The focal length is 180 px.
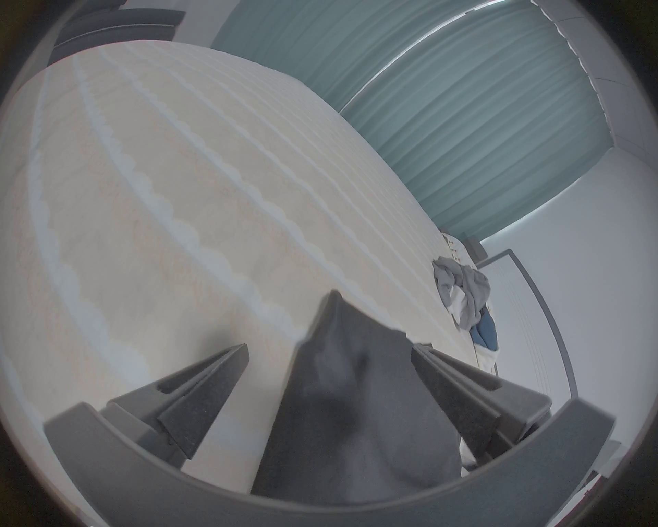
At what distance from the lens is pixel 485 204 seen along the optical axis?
1202 mm

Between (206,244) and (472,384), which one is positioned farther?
(206,244)

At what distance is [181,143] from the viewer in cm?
11.6

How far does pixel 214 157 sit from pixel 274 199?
0.240 feet

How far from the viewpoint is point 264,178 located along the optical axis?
17.0 cm

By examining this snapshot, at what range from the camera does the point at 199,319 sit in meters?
0.084

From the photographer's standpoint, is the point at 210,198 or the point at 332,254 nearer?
the point at 210,198

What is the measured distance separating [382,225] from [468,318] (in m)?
0.356

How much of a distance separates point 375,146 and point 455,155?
0.637m

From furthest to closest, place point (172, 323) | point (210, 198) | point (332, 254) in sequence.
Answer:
point (332, 254)
point (210, 198)
point (172, 323)

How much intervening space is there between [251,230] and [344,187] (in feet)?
0.699

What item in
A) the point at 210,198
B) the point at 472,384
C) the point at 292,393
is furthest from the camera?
the point at 210,198

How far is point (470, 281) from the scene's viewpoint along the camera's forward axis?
1.461ft

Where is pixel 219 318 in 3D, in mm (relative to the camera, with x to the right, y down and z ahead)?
(-63, 32, 92)

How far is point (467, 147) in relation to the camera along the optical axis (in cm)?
98.3

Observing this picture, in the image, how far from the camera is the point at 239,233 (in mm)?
126

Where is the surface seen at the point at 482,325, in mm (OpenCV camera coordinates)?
(566, 225, 505)

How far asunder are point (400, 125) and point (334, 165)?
4.047ft

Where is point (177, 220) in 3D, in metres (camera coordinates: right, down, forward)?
(-0.102, -0.029, 0.097)

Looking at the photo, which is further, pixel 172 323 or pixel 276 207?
pixel 276 207

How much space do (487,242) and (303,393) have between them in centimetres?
196.8

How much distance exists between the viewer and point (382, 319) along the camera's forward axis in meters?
0.195

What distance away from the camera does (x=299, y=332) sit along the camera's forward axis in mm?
122
